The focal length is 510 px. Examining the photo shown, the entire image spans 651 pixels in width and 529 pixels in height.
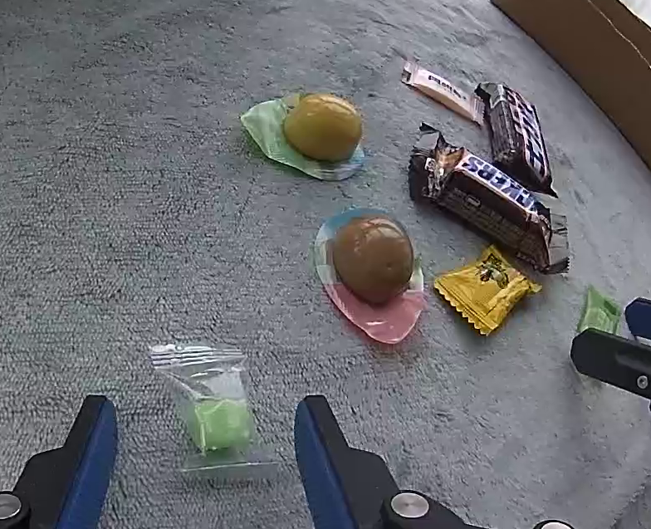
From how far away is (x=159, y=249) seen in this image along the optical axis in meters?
0.142

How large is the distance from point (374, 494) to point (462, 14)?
0.343 meters

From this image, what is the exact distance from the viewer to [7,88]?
0.485 feet

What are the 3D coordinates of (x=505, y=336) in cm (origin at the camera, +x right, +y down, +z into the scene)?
(6.9, 2.6, 18.3)

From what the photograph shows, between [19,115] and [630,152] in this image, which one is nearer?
[19,115]

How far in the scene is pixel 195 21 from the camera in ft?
0.672

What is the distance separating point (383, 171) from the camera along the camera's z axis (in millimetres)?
199

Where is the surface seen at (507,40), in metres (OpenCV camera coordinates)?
(0.145, -0.165, 0.343)

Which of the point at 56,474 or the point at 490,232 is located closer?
the point at 56,474

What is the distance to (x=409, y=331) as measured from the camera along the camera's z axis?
16.1 centimetres

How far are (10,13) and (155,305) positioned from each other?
0.490 feet

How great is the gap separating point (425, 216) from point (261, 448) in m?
0.111

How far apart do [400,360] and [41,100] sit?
14.9cm

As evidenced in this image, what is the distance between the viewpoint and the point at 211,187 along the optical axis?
0.161 metres

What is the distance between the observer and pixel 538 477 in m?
0.159

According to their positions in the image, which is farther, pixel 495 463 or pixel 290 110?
pixel 290 110

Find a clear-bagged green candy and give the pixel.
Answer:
(214, 421)

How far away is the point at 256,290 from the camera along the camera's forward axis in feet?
0.489
